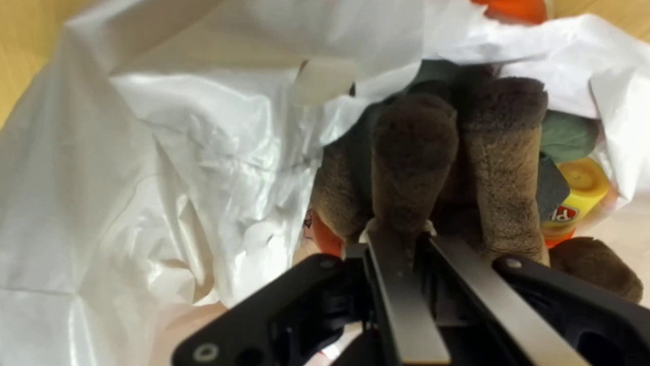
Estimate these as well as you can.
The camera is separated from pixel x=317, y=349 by 0.11 meters.
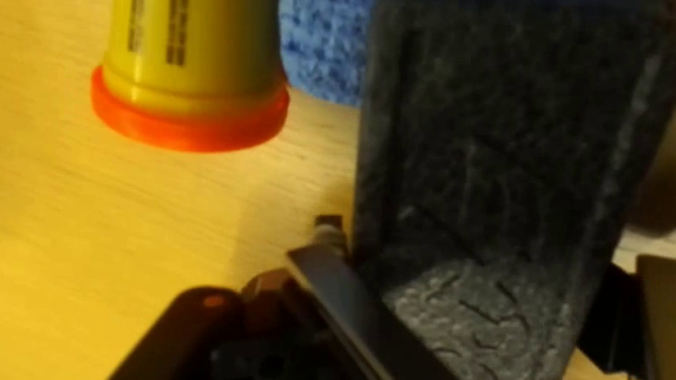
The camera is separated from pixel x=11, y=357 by 0.39 meters.
